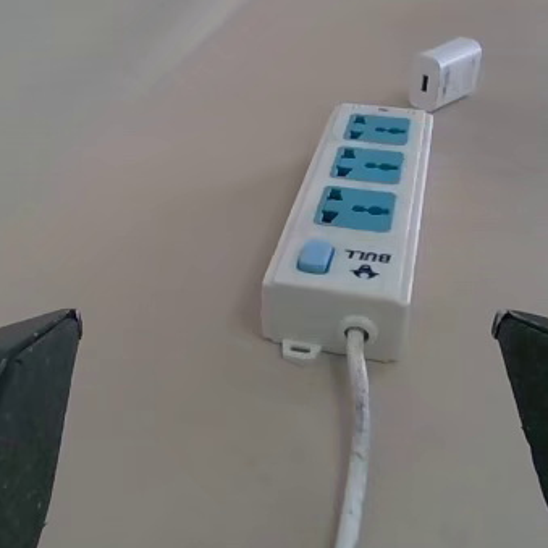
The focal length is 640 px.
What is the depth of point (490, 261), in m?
0.298
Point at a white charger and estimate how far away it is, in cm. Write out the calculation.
Location: (443, 75)
Opposite edges: (410, 89), (478, 60)
Size in the image = √((478 − 410)² + (89 − 60)²) = 74 px
Real size ≈ 5.1 cm
Distance from the camera = focal length × real size / size in the image = 640 × 5.1 / 74 = 44.1 cm
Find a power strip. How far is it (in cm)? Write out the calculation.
Location: (340, 274)
Opposite edges: (285, 226), (416, 243)
Size in the image = √((416 − 285)² + (243 − 226)²) = 132 px
Real size ≈ 5.3 cm
Distance from the camera = focal length × real size / size in the image = 640 × 5.3 / 132 = 25.7 cm
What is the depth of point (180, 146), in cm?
40.0
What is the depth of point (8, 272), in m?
0.307
